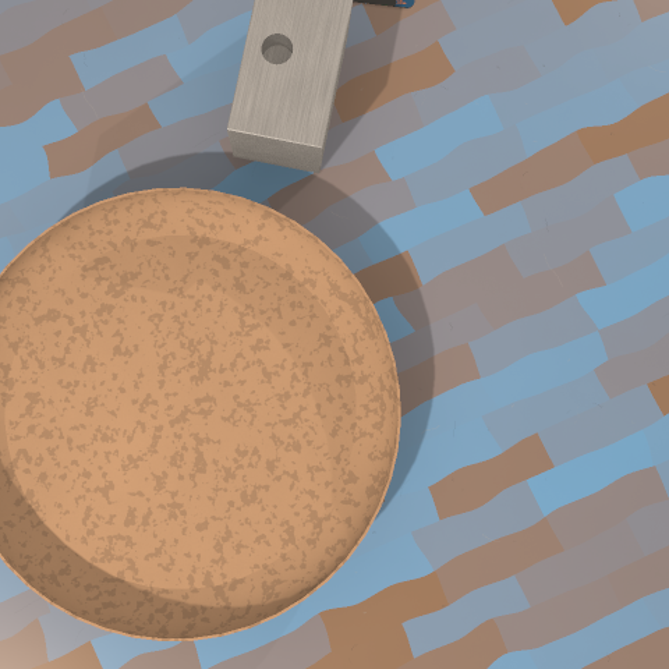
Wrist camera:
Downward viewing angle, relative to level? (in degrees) 85 degrees
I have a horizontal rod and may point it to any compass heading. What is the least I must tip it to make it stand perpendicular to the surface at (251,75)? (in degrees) 90 degrees
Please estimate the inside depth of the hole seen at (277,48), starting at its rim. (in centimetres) 1.3 cm
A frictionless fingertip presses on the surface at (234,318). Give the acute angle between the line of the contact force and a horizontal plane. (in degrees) 90 degrees
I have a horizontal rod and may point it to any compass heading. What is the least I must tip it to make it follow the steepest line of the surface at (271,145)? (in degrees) 90 degrees
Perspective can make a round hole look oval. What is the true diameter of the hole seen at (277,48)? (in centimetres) 1.4 cm
